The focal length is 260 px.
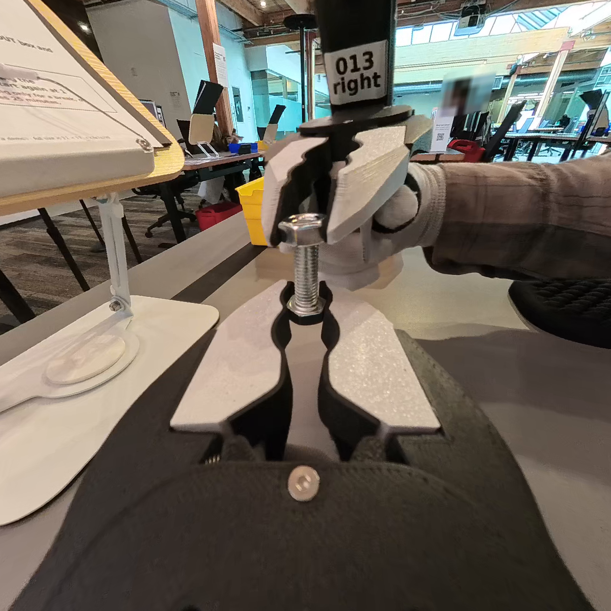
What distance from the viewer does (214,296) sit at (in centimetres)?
35.1

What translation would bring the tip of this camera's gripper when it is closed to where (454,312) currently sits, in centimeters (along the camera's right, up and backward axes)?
(17.7, -1.9, -16.2)

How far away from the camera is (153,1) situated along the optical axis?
179.81 inches

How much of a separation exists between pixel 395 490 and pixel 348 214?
0.078 metres

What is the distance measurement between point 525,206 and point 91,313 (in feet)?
1.514

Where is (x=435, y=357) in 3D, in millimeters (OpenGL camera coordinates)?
(125, -50, -247)

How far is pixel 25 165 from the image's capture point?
146 millimetres

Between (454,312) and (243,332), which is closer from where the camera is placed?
(243,332)

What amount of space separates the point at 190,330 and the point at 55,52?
0.888 ft

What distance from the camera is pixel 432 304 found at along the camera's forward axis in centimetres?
32.1

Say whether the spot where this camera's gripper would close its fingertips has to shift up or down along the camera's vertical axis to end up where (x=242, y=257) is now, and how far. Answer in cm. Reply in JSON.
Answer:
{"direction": "up", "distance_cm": 7.6}

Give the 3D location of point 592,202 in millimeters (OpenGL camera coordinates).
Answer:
(214, 77, -191)

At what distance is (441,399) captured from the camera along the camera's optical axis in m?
0.069

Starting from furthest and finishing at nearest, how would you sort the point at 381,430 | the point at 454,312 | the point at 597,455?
the point at 454,312 → the point at 597,455 → the point at 381,430

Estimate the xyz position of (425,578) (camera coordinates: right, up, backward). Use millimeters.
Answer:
(18, -41, -38)

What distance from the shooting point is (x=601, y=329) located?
0.812 ft

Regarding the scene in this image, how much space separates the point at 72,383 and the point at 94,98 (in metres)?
0.250

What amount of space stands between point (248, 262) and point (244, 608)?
1.406 feet

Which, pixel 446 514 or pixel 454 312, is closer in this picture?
pixel 446 514

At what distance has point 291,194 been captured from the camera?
0.105 meters

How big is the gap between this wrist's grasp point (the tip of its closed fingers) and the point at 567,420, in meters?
0.222

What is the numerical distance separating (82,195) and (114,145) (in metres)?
0.043

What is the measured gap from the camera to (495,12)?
196.24 inches

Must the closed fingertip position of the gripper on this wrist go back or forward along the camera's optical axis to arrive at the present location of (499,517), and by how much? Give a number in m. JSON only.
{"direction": "back", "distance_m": 0.095}

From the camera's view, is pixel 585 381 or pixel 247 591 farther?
pixel 585 381

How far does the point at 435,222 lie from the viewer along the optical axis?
20.7 cm

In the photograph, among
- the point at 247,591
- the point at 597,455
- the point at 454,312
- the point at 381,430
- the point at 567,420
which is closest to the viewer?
the point at 247,591
